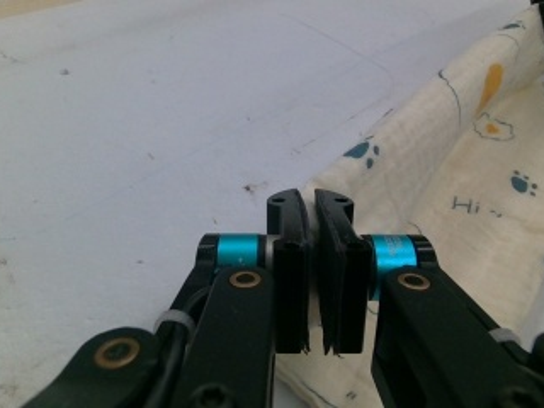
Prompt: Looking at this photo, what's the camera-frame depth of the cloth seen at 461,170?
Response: The depth is 0.223 m.

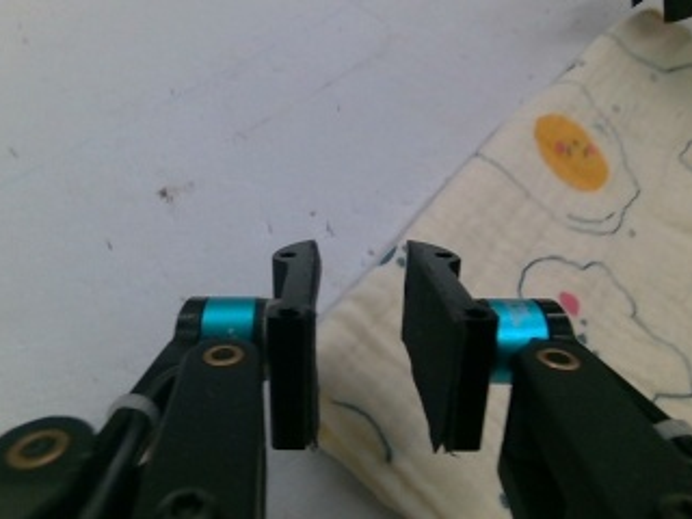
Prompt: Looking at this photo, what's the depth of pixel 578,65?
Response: The depth is 0.232 m.

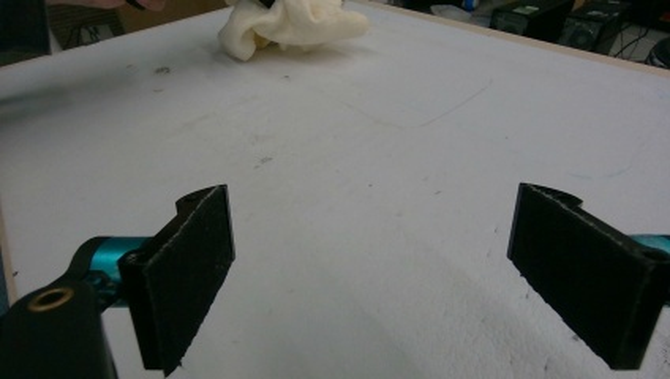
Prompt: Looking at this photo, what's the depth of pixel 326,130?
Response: The depth is 0.286 m.

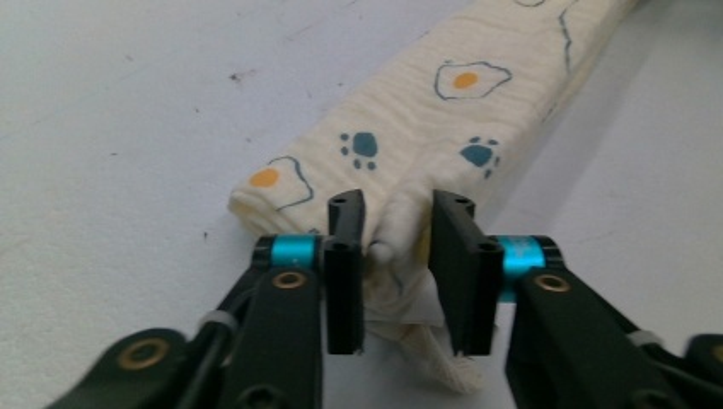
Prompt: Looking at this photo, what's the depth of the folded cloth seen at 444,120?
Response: The depth is 0.139 m.

